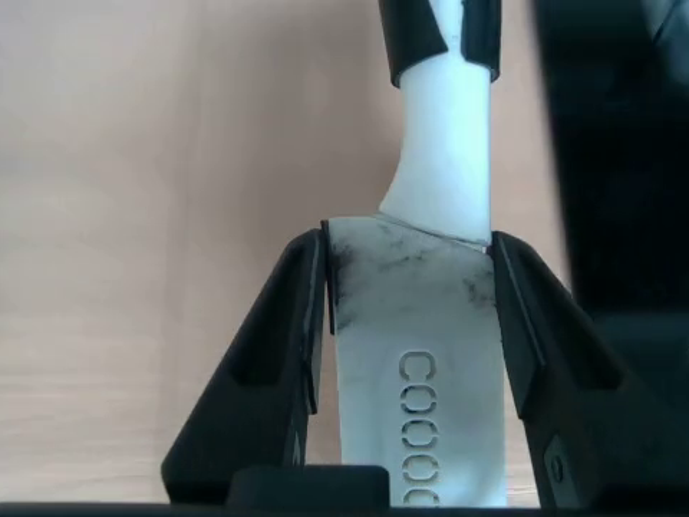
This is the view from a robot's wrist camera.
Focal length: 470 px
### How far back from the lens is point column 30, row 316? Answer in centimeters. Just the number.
26.0

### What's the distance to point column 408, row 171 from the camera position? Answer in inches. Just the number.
5.0

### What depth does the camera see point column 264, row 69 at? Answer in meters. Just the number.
0.304

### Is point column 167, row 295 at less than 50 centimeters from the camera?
Yes.

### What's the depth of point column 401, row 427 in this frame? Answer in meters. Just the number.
0.129

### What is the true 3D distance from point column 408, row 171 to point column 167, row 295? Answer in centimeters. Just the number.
18.0

